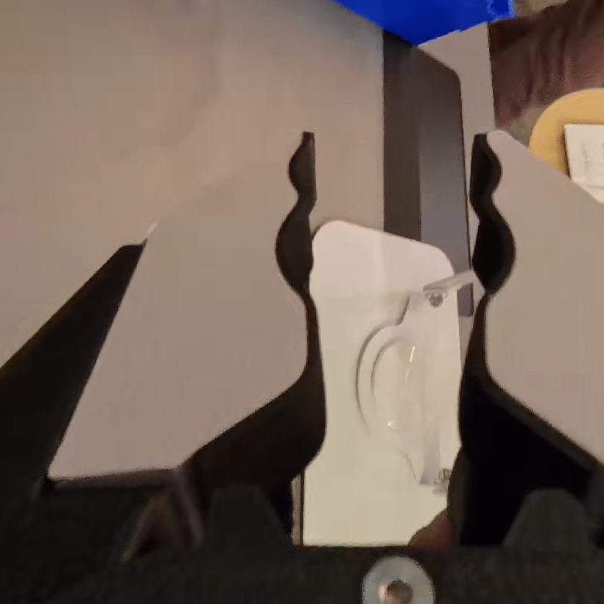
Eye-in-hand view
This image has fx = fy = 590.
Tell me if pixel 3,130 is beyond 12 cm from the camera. yep
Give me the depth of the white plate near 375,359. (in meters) 0.434 m
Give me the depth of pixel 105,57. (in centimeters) 33.5 cm
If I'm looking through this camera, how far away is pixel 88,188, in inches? 12.8 in
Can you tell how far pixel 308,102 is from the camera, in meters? 0.431 m
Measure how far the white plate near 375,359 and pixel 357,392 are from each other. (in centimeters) 2.6 cm
